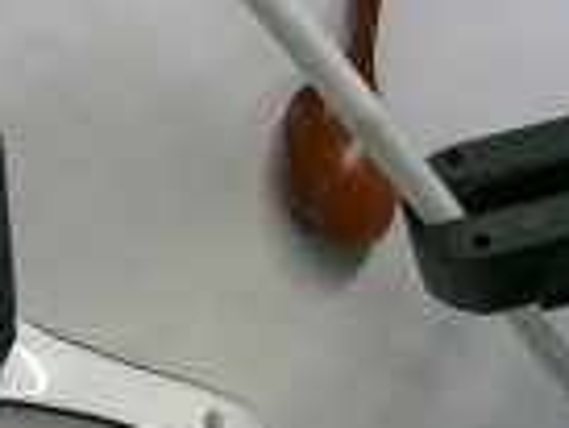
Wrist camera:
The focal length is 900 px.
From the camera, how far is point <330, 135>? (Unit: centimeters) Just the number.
26.4
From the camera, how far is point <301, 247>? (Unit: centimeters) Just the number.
26.1
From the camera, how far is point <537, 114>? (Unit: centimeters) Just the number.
36.5
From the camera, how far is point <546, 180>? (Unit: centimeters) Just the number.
16.3
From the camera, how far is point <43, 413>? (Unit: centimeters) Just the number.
19.7
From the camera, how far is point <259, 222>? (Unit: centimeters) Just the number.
25.6
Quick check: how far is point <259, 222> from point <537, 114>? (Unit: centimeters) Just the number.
15.9
